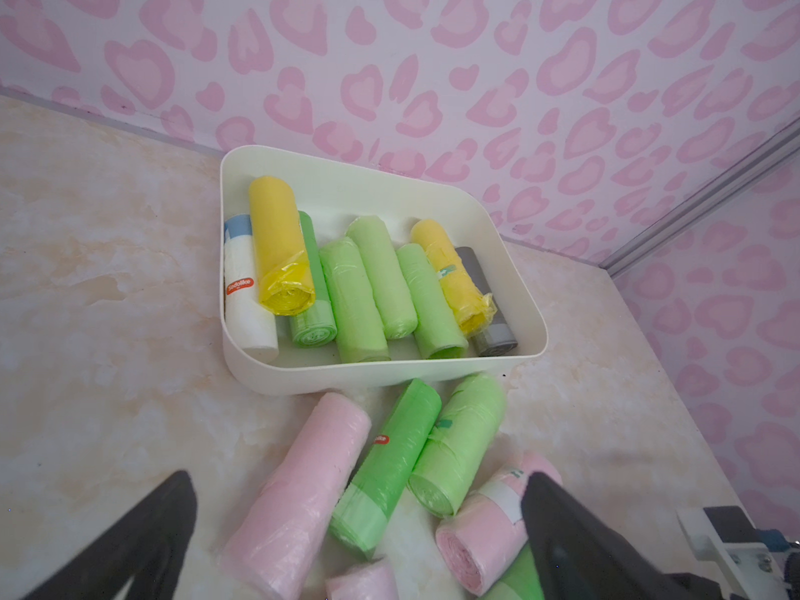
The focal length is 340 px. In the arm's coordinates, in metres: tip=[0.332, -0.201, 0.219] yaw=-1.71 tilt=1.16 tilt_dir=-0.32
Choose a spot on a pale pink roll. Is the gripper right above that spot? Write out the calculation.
Pale pink roll: pixel (273, 546)
Going straight down, the gripper lands at: (260, 538)
Offset right in the image ≈ 0.010 m
Offset up in the image ≈ -0.004 m
Image right, in the arm's axes = (cos(yaw), sin(yaw)) = (cos(-1.71), sin(-1.71)) = (-0.139, -0.990)
Image up, in the arm's axes = (-sin(yaw), cos(yaw)) = (0.990, -0.139)
Move = offset right · image right + offset up · image up = 0.010 · (-0.139, -0.990) + (-0.004) · (0.990, -0.139) = (-0.005, -0.009) m
Target = tip + move = (0.332, -0.201) + (-0.005, -0.009) = (0.327, -0.210) m
Length of the move = √((-0.005)² + (-0.009)²) = 0.010 m
Lined up (within 0.02 m)? 0.010 < 0.02, so yes
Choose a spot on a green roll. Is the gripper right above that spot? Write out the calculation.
Green roll: pixel (373, 492)
Going straight down, the gripper lands at: (260, 538)
Offset right in the image ≈ 0.084 m
Offset up in the image ≈ 0.030 m
Image right, in the arm's axes = (cos(yaw), sin(yaw)) = (cos(-1.71), sin(-1.71)) = (-0.139, -0.990)
Image up, in the arm's axes = (-sin(yaw), cos(yaw)) = (0.990, -0.139)
Move = offset right · image right + offset up · image up = 0.084 · (-0.139, -0.990) + 0.030 · (0.990, -0.139) = (0.018, -0.087) m
Target = tip + move = (0.332, -0.201) + (0.018, -0.087) = (0.350, -0.288) m
Length of the move = √(0.018² + (-0.087)²) = 0.089 m
Lined up (within 0.02 m)? 0.089 ≥ 0.02, so no
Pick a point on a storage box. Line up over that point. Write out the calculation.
Storage box: pixel (340, 192)
Going straight down, the gripper lands at: (260, 538)
Offset right in the image ≈ 0.043 m
Offset up in the image ≈ 0.356 m
Image right, in the arm's axes = (cos(yaw), sin(yaw)) = (cos(-1.71), sin(-1.71)) = (-0.139, -0.990)
Image up, in the arm's axes = (-sin(yaw), cos(yaw)) = (0.990, -0.139)
Move = offset right · image right + offset up · image up = 0.043 · (-0.139, -0.990) + 0.356 · (0.990, -0.139) = (0.346, -0.092) m
Target = tip + move = (0.332, -0.201) + (0.346, -0.092) = (0.678, -0.293) m
Length of the move = √(0.346² + (-0.092)²) = 0.358 m
Lined up before moving (within 0.02 m)? 0.358 ≥ 0.02, so no
